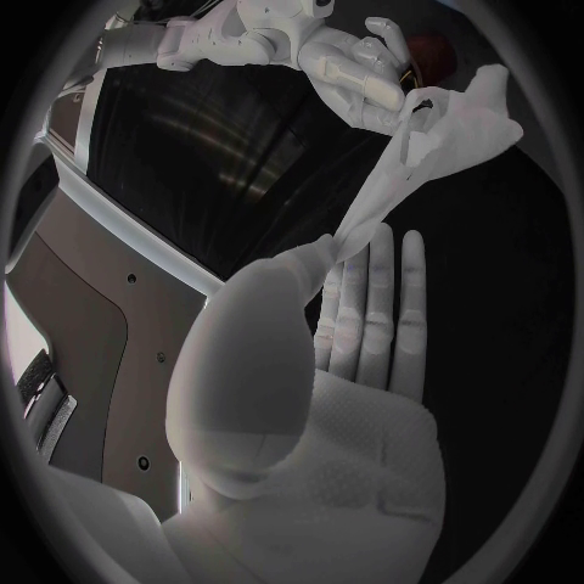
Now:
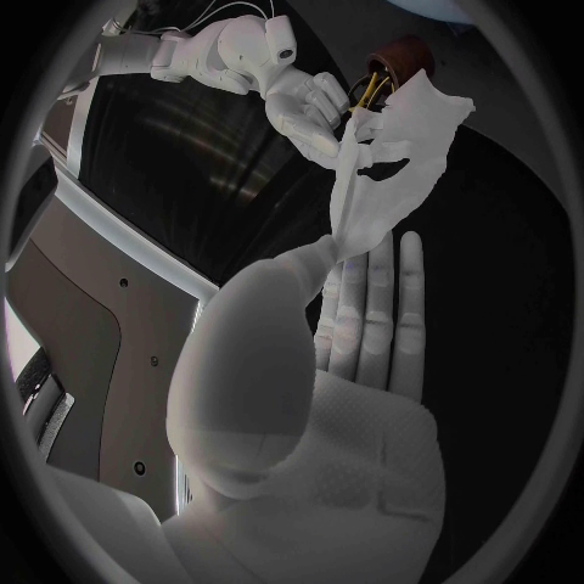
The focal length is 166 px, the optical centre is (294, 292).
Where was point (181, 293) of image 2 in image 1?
[189, 290]
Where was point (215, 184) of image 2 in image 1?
[225, 181]
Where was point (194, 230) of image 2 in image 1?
[202, 227]
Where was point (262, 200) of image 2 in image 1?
[271, 197]
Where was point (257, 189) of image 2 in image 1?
[266, 186]
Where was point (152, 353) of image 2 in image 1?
[159, 349]
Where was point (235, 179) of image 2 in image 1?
[244, 176]
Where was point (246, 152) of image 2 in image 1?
[255, 149]
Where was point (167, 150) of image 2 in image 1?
[175, 146]
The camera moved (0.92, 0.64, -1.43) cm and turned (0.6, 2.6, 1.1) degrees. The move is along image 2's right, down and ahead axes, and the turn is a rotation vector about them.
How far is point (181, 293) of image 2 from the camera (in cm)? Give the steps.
In image 1: (189, 290)
Lens distortion: too large to triangulate
Depth by eye ≈ 113.7 cm
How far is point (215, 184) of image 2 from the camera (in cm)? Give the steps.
In image 1: (225, 181)
Lens distortion: too large to triangulate
Depth by eye ≈ 98.7 cm
